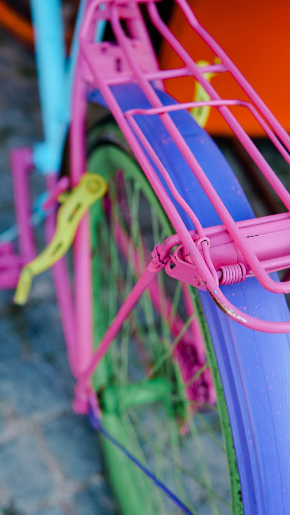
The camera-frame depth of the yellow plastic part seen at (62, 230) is 662 mm.
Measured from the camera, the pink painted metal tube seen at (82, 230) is 703 mm away.
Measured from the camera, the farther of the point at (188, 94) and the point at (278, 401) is the point at (188, 94).
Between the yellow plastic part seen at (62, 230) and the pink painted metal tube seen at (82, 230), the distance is 44 mm.
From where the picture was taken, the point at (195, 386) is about 661 mm away.
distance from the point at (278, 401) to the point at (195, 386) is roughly 185 mm
